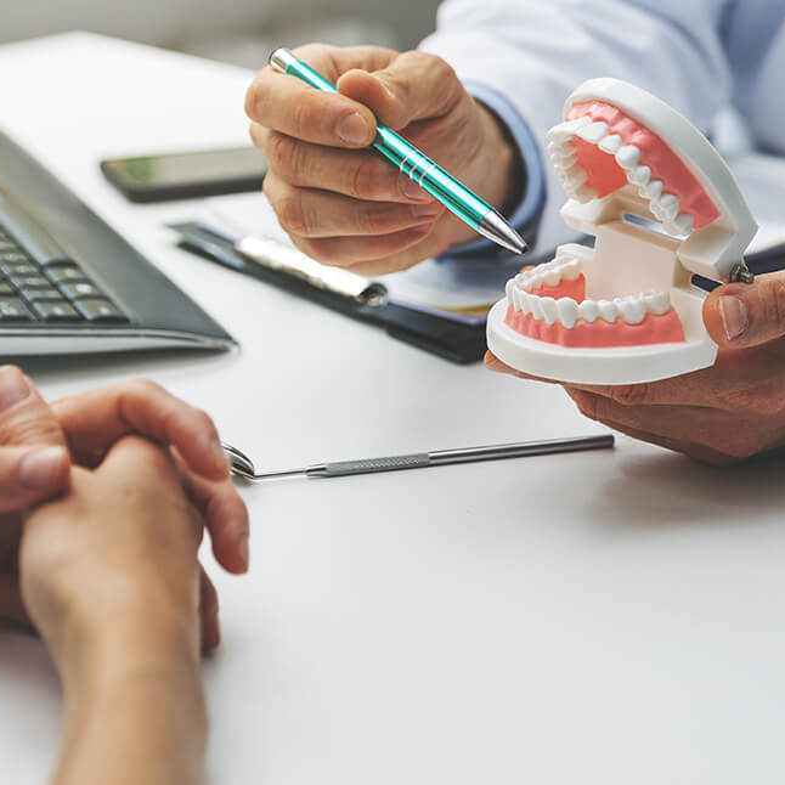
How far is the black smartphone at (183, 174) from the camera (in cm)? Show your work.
Edge pixels: (107, 181), (265, 164)
Actual size parallel to the image plane ≈ 11.8 cm
Size in the image = √((265 − 107)² + (181 − 164)²) = 159 px
Focal length ≈ 1380 px
Depth = focal length × actual size / size in the image = 1380 × 11.8 / 159 = 102.4 cm
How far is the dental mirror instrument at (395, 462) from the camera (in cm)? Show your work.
Edge pixels: (229, 462), (608, 450)
Actual size parallel to the image plane ≈ 17.3 cm
Size in the image = √((608 − 229)² + (462 − 450)²) = 379 px
Depth = focal length × actual size / size in the image = 1380 × 17.3 / 379 = 63.0 cm
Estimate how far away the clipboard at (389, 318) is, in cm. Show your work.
Edge pixels: (176, 244), (485, 346)
Actual size parallel to the image plane ≈ 18.6 cm
Size in the image = √((485 − 176)² + (346 − 244)²) = 325 px
Depth = focal length × actual size / size in the image = 1380 × 18.6 / 325 = 79.0 cm
